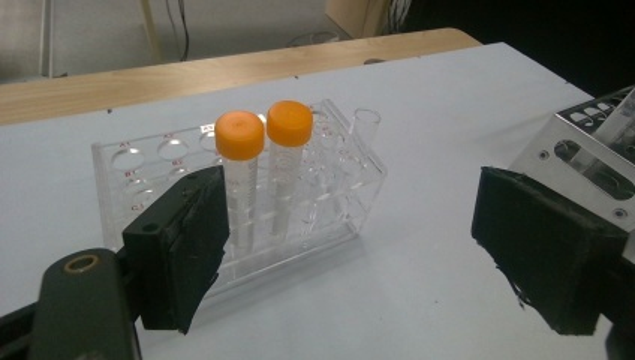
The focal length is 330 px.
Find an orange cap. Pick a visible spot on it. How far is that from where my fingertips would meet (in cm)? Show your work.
Where the fingertips would meet: at (346, 185), depth ≈ 11.2 cm
Orange cap: at (238, 129), depth ≈ 13.6 cm
Forward = object depth - fingertip depth = 13.6 - 11.2 = 2.4 cm
Right of the fingertips ≈ -4.3 cm
Down from the fingertips ≈ -2.3 cm
Total distance = sqrt(forward^2 + right^2 + down^2) = sqrt(2.4^2 + (-4.3)^2 + (-2.3)^2) = 5.4 cm
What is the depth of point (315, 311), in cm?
21.1
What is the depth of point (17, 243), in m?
0.212
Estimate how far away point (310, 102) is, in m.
0.360
